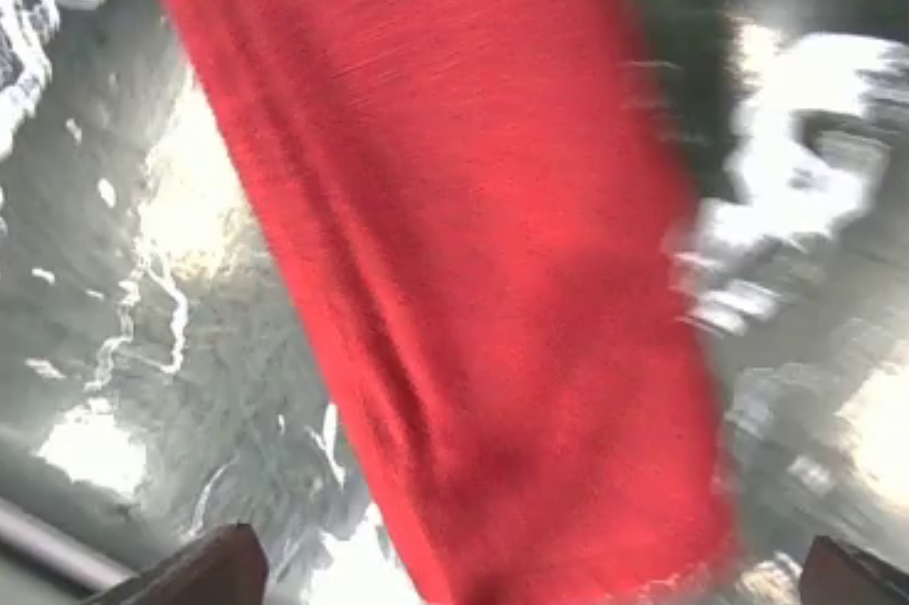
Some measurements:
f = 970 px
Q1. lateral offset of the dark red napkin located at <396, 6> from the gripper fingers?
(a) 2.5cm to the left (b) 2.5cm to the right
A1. a

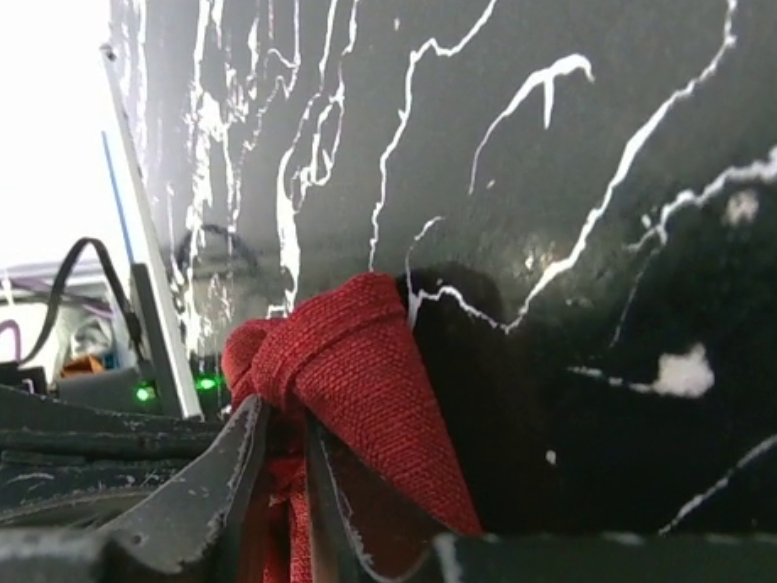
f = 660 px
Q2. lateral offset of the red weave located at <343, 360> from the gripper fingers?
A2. 1.1cm to the right.

